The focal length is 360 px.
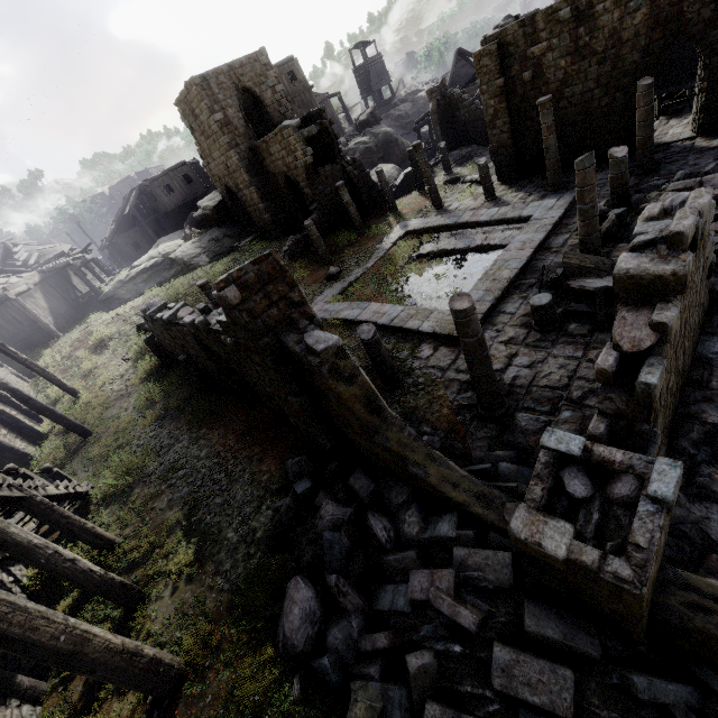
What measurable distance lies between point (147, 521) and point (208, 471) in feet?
6.54

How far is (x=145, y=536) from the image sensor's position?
989 cm

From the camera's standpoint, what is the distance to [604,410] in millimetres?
5074

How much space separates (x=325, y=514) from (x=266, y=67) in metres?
29.4

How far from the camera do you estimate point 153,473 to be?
39.6ft

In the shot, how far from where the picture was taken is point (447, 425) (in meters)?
9.30

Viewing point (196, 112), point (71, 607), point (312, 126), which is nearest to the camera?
point (71, 607)

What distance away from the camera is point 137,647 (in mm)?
6145

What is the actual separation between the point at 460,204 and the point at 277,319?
735 inches

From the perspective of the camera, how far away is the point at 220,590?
25.6ft

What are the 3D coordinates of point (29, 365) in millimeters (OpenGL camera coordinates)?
(-16165, -303, -17625)

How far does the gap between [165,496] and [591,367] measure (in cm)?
1246

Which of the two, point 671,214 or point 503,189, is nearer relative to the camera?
point 671,214

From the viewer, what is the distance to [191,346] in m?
12.4

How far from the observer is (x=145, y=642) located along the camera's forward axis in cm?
733

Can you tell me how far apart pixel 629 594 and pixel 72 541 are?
13.1 metres

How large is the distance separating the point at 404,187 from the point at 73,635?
3051 centimetres

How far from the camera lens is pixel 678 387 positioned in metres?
6.57

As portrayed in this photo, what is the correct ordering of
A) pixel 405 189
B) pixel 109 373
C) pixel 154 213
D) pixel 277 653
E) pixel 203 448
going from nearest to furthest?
pixel 277 653, pixel 203 448, pixel 109 373, pixel 405 189, pixel 154 213

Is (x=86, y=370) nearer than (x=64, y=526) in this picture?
No

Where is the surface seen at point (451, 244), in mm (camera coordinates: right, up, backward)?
(4745, 5896, -18406)

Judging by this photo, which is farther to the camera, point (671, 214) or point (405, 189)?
point (405, 189)

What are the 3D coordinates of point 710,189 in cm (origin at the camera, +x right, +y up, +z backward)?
(522, 252, -533)
